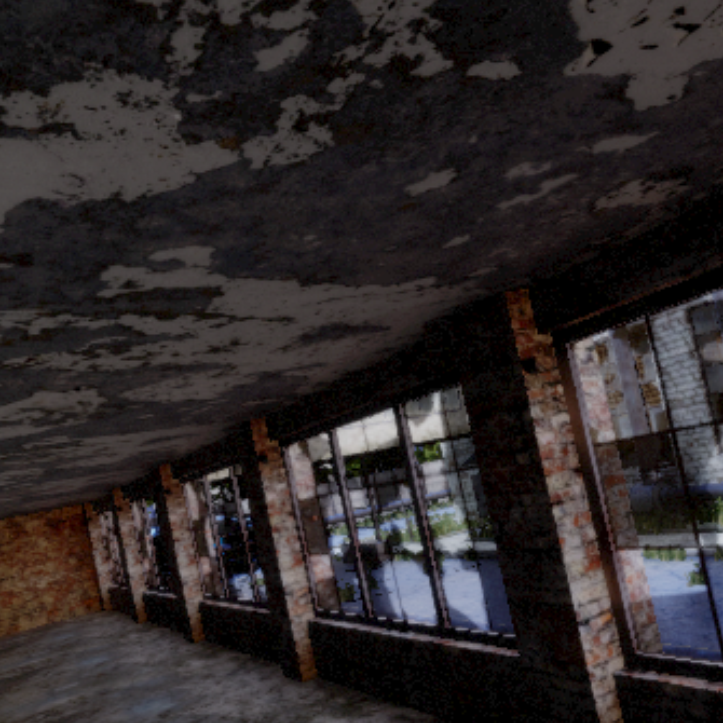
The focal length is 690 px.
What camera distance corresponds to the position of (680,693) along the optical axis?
12.5 ft

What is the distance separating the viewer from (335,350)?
5.23 m

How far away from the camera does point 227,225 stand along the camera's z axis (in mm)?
2543

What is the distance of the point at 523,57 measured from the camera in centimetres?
195

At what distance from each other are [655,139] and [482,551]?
2343cm

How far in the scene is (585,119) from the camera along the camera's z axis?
2401 mm

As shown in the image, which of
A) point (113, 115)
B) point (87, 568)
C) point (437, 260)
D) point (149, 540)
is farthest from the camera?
point (87, 568)

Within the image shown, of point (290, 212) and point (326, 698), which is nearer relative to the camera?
point (290, 212)

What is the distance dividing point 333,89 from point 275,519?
6.79 m

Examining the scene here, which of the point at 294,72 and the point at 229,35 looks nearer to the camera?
the point at 229,35

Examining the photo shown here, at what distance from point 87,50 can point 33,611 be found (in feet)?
67.7

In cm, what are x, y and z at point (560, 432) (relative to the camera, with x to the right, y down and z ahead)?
(126, 48, 448)

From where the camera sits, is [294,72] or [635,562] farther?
[635,562]

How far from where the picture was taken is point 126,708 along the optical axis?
26.2 ft

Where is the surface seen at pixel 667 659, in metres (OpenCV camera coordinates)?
(1.83, 1.80, 4.02)

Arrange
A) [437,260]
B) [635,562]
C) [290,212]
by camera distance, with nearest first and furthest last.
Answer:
[290,212]
[437,260]
[635,562]

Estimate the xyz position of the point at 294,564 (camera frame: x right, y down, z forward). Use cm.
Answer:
(-82, 248, 804)

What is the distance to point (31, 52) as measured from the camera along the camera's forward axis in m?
1.48

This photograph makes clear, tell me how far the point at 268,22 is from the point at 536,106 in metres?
0.97

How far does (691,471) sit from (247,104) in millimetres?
26556

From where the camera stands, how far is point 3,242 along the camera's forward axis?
2.26 meters

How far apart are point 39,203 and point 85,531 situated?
65.4 feet

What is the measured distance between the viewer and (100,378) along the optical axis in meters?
4.42
